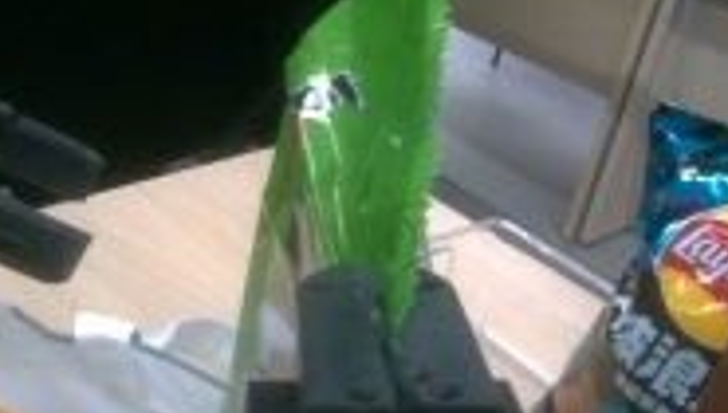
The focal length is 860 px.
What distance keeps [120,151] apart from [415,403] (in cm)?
152.5

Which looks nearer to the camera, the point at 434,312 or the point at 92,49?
the point at 434,312

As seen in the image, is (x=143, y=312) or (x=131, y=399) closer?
(x=131, y=399)

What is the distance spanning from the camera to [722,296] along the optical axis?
0.33 meters

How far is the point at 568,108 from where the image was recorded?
257.5 centimetres

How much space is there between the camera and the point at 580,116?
2549mm

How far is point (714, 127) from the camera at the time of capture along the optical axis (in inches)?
14.59

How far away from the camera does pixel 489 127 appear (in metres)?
2.38

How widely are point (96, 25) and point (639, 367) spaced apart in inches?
48.55

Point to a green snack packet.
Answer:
(364, 135)

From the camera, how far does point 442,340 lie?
0.09m

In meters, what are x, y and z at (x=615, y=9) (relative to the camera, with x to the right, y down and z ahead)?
(0.477, -0.373, 1.722)

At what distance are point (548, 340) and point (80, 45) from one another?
107.7 cm

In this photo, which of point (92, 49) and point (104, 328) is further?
point (92, 49)

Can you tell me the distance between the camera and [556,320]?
56.8 cm

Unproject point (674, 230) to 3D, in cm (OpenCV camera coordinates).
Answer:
(12.1, 1.0, 34.7)

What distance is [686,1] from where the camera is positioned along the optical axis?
162.2 cm

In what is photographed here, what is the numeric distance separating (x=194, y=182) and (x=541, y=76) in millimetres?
2253
